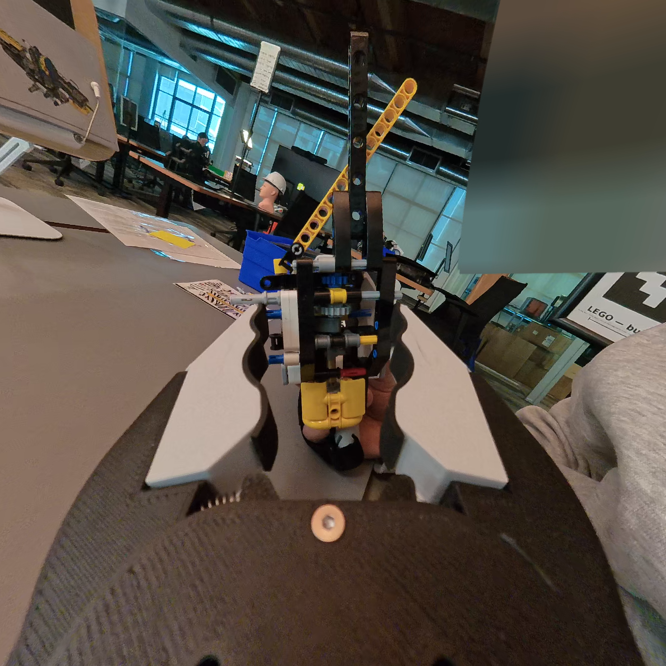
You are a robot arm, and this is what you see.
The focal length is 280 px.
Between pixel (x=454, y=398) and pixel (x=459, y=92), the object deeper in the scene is pixel (x=459, y=92).
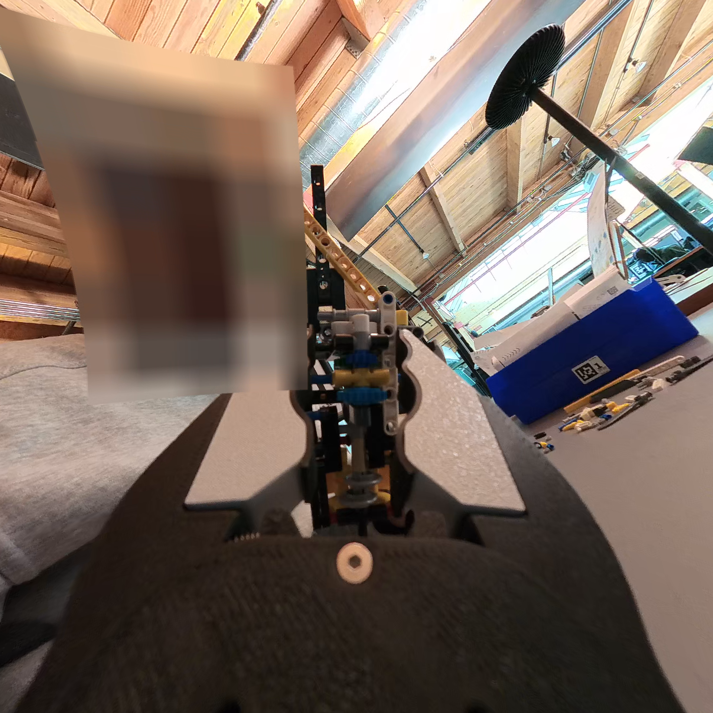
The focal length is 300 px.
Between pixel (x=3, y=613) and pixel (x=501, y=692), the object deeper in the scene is pixel (x=3, y=613).
